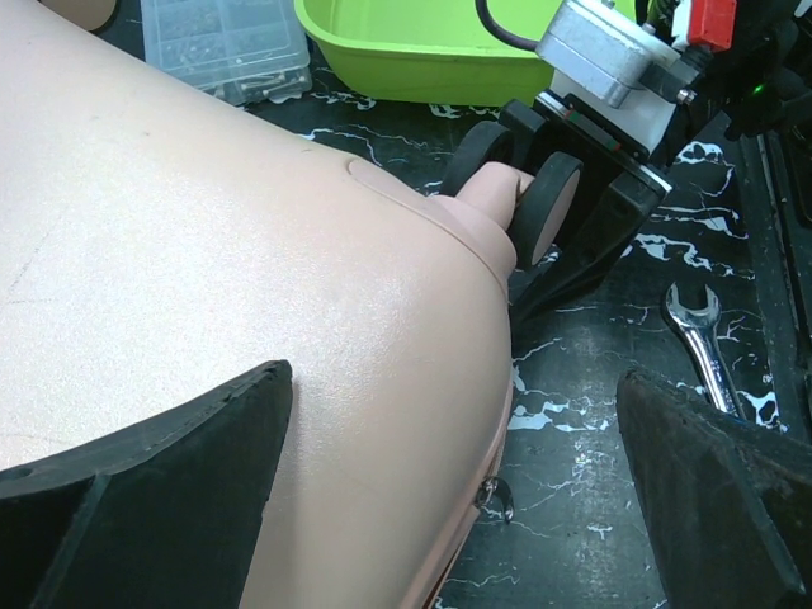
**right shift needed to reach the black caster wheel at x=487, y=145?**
Yes.

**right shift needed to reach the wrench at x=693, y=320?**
Yes.

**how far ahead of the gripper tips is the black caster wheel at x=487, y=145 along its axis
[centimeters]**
12.9

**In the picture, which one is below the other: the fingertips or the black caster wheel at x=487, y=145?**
The fingertips.

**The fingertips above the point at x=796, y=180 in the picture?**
No.

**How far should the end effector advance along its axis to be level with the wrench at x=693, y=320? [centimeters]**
17.6

